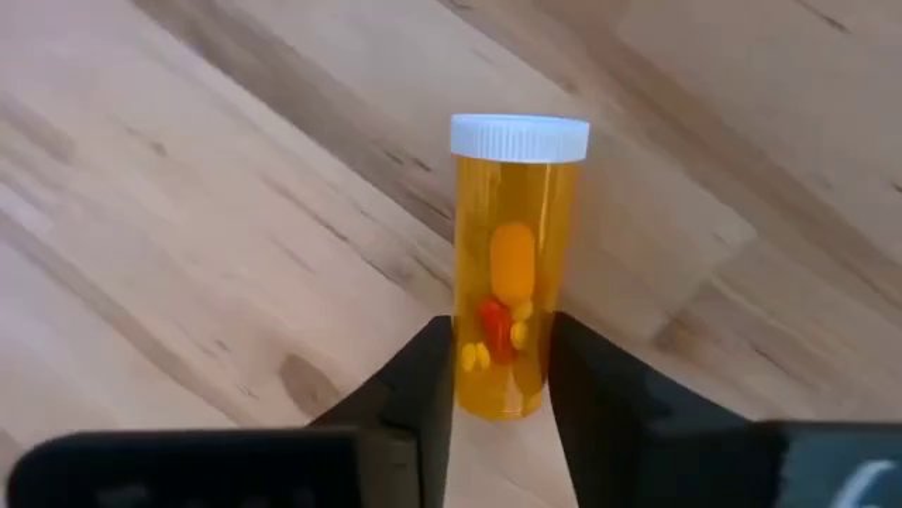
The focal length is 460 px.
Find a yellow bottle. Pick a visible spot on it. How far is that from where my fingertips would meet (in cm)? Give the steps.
Where the fingertips would meet: at (504, 331), depth ≈ 10.9 cm
Yellow bottle: at (517, 153), depth ≈ 8.3 cm
Ahead = object depth − fingertip depth = 8.3 − 10.9 = -2.6 cm
Right of the fingertips ≈ 0.0 cm
Down from the fingertips ≈ -3.7 cm
Total distance = √(ahead² + right² + down²) = √((-2.6)² + 0.0² + (-3.7)²) = 4.5 cm
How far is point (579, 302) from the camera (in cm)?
10.6
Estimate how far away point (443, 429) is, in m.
0.082
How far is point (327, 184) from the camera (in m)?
0.117
